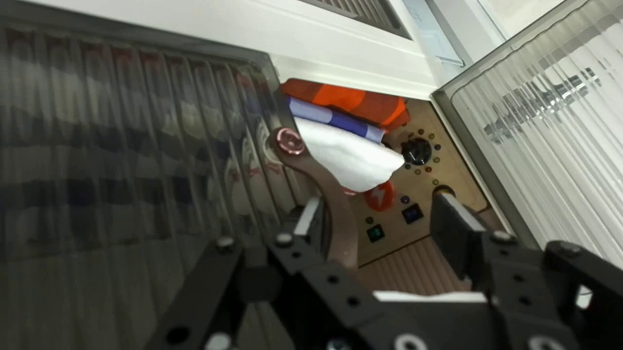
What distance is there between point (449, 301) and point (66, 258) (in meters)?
0.120

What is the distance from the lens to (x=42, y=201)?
0.122m

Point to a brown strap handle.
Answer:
(343, 224)

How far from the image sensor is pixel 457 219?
0.140 m

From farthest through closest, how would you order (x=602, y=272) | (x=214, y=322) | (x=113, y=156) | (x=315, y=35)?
1. (x=315, y=35)
2. (x=113, y=156)
3. (x=602, y=272)
4. (x=214, y=322)

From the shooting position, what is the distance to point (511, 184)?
0.288 m

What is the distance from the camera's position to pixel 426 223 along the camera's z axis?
1.138ft

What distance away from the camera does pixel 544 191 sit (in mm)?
274

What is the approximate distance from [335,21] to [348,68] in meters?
0.049

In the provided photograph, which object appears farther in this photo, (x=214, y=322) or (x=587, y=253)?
(x=587, y=253)

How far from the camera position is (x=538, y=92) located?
0.282 meters

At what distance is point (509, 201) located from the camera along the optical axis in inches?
11.32

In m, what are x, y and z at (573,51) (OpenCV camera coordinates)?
(0.197, -0.094, 0.269)

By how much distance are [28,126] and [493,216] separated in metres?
0.309

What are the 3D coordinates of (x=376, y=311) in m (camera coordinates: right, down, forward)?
(0.015, 0.032, 0.084)

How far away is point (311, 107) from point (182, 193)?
174 mm

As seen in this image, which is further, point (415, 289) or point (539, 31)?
point (415, 289)

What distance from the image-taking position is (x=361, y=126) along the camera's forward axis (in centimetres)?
32.8
